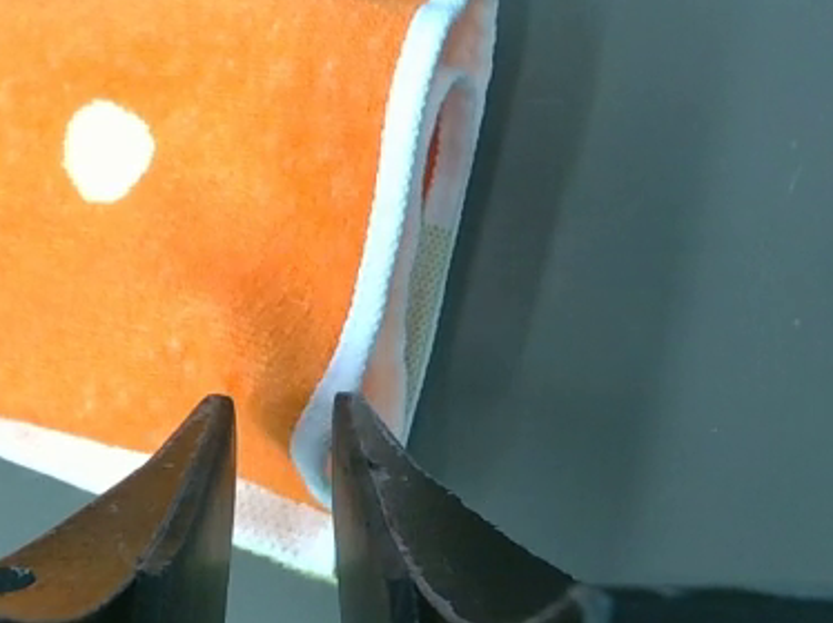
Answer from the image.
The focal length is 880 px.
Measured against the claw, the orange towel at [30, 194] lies left.
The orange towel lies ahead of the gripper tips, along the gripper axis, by 6.6 cm.
